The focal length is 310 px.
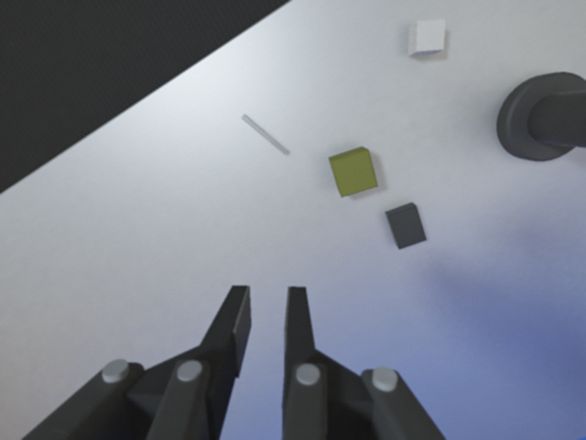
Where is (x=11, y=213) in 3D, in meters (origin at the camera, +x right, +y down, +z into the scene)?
(-0.363, -0.009, 0.399)

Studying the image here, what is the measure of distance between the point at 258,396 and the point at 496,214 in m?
0.43

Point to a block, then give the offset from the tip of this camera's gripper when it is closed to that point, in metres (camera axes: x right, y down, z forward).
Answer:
(353, 171), offset (0.072, -0.079, 0.226)

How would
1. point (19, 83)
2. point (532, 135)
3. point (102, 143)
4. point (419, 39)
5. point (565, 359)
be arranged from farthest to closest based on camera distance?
point (19, 83) → point (565, 359) → point (102, 143) → point (532, 135) → point (419, 39)

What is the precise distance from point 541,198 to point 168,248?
467mm

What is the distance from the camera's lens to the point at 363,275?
0.41 metres

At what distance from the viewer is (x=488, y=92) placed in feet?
1.10

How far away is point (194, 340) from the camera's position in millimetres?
453

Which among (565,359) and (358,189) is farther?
(565,359)

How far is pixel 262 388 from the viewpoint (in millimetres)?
478

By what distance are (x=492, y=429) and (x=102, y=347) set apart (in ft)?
2.02

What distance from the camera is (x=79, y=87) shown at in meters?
1.22

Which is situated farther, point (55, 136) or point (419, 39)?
point (55, 136)

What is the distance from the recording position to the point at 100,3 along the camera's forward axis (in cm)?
112.3

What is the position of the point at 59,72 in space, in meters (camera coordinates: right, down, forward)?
(-0.905, -0.571, 1.203)

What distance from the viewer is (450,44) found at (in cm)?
32.2

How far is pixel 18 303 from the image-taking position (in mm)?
443

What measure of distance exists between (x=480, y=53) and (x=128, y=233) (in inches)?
18.04
